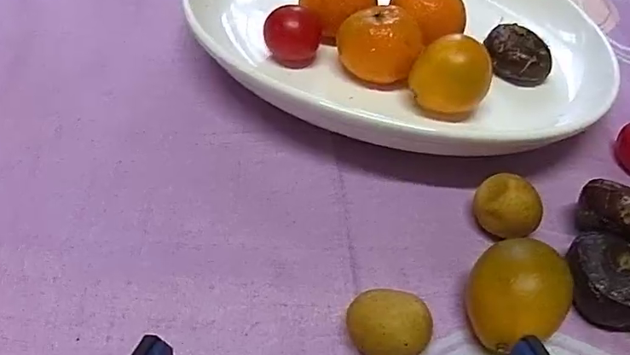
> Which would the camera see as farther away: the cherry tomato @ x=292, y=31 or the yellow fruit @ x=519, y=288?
the cherry tomato
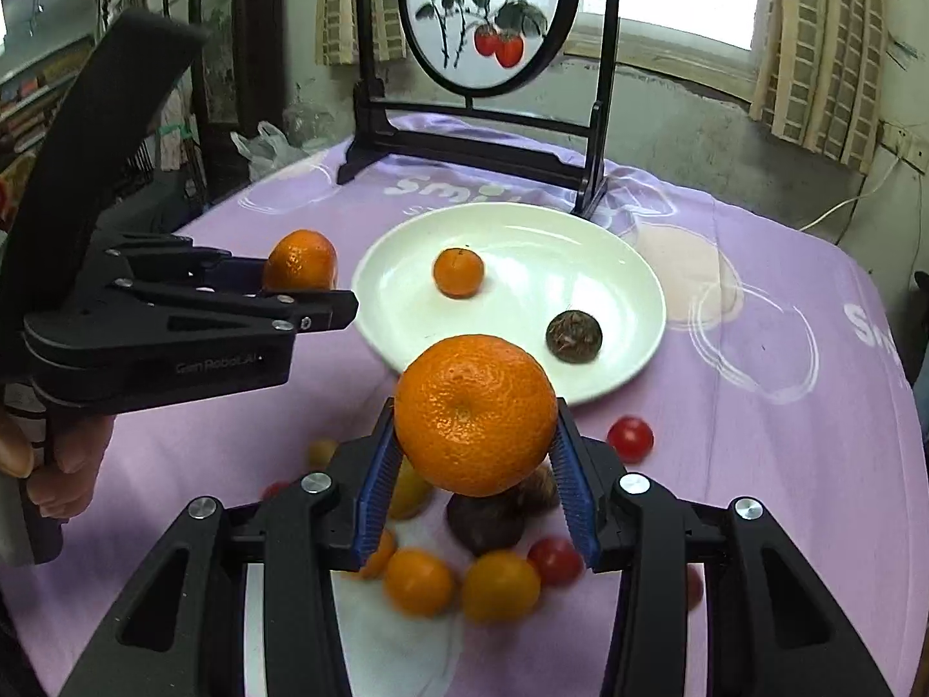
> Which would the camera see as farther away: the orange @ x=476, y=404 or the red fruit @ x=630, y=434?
the red fruit
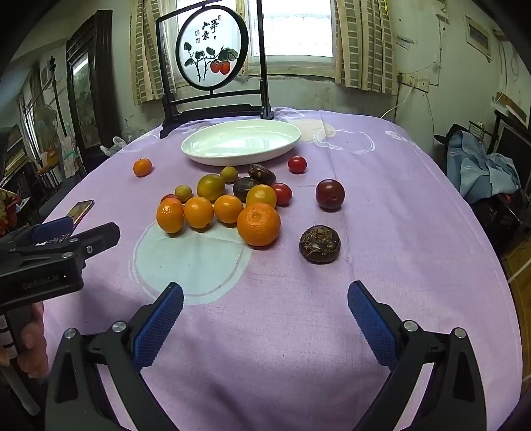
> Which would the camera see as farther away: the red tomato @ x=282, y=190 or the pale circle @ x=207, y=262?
the red tomato
